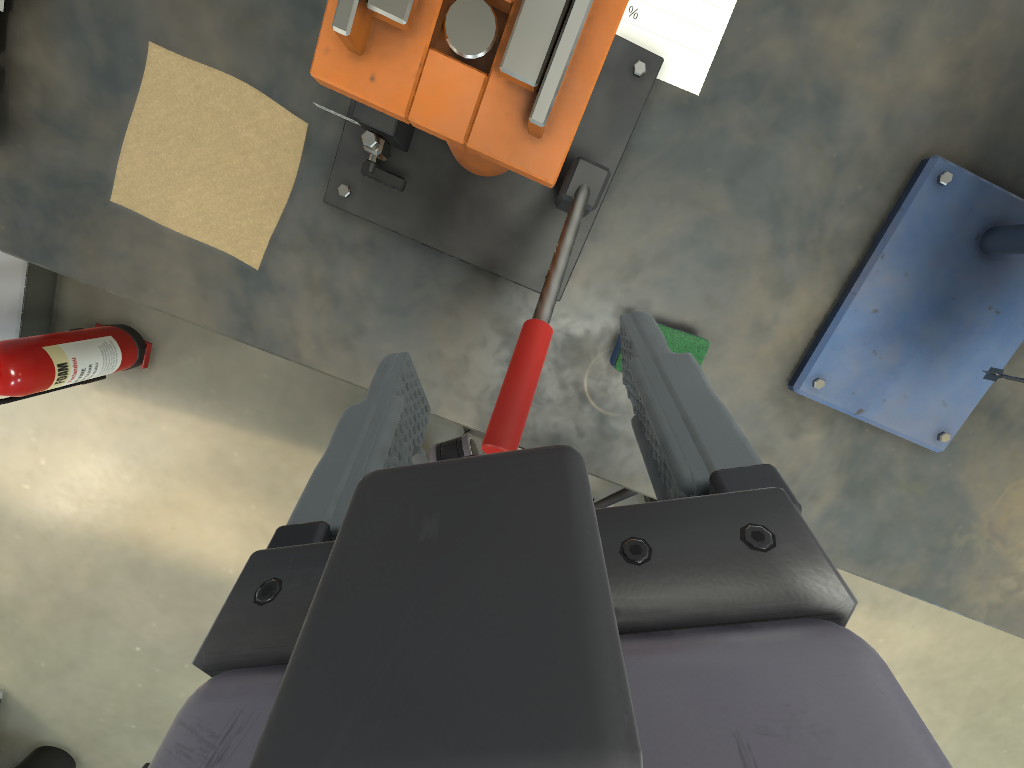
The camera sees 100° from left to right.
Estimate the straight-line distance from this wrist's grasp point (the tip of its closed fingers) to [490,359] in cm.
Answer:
36.2

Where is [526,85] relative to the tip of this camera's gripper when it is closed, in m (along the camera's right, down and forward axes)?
(0.006, -0.161, 0.083)

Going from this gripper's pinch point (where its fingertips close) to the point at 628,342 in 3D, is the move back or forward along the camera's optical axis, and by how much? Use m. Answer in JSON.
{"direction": "back", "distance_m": 0.026}

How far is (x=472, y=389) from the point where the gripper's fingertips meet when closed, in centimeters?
37.3

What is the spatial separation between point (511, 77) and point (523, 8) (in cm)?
3.2

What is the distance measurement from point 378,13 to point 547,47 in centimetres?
9.3

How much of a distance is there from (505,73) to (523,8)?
0.102ft

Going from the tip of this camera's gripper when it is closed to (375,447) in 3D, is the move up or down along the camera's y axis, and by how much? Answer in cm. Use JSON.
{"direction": "down", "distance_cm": 2.4}

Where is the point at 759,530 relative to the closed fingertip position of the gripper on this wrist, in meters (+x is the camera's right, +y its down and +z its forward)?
(0.035, 0.029, -0.095)

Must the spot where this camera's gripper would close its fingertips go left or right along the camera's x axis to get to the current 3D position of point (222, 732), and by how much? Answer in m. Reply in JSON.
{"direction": "left", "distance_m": 0.040}

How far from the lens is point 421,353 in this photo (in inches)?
20.29

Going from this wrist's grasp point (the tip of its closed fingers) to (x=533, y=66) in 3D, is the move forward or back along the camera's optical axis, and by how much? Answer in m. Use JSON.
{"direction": "forward", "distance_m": 0.077}

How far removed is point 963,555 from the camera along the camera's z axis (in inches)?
23.39

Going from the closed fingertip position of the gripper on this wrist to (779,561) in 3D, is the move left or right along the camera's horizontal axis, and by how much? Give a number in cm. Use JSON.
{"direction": "right", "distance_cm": 3.5}

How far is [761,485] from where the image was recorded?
0.260 feet

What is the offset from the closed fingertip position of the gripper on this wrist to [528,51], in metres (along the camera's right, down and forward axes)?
(0.007, -0.175, 0.075)

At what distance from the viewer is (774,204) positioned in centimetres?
47.4

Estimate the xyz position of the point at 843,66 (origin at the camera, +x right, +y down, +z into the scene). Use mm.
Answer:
(342, -327, 440)

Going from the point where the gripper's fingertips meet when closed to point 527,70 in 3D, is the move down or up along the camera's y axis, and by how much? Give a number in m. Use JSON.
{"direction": "up", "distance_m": 0.166}

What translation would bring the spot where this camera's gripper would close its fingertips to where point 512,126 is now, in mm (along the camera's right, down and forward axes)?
(-2, -151, 103)
